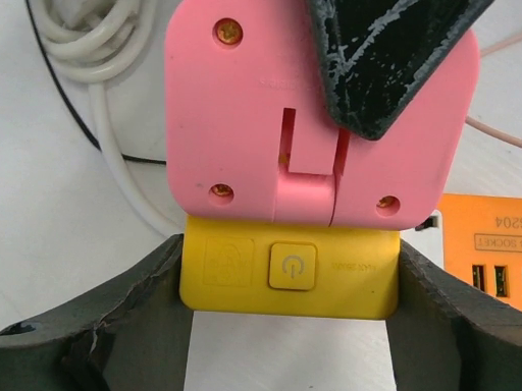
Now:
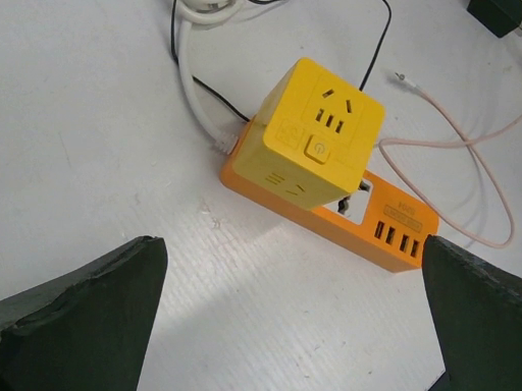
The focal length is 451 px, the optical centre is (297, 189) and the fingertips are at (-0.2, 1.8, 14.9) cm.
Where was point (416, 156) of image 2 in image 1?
[497, 72]
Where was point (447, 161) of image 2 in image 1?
out of view
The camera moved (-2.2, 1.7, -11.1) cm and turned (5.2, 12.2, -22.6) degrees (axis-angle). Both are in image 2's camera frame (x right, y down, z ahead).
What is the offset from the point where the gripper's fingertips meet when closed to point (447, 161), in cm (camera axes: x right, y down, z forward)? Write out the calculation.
In image 1: out of view, so can't triangulate
Estimated depth ≈ 38.1 cm
Right of the camera = (x - centre x) × depth / focal length = (447 - 297) × 38.1 / 451 = 12.7 cm
Down from the camera = (y - centre y) × depth / focal length = (161 - 189) × 38.1 / 451 = -2.4 cm
From the fingertips = (right, down, depth) - fingertips = (12.7, -2.4, 38.1) - (-0.2, 1.8, 14.9) = (12.9, -4.2, 23.2) cm
Would the fingertips close on that exact spot? no
